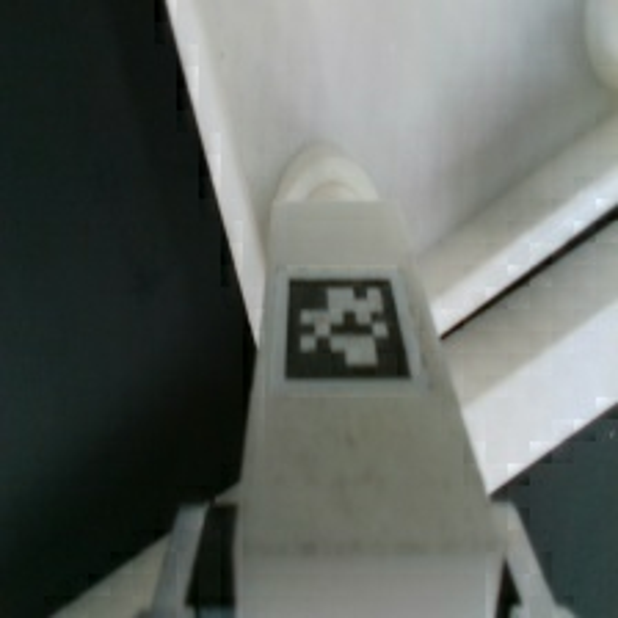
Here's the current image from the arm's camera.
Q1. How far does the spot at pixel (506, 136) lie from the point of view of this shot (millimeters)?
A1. Roughly 149 mm

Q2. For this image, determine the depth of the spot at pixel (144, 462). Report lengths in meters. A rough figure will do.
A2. Roughly 0.15 m

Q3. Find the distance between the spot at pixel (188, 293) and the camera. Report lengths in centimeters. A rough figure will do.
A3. Roughly 15 cm

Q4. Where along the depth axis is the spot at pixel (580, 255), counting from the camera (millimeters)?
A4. Roughly 146 mm

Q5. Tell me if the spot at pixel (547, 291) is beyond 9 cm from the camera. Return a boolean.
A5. True

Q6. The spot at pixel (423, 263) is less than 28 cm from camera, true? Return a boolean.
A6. True

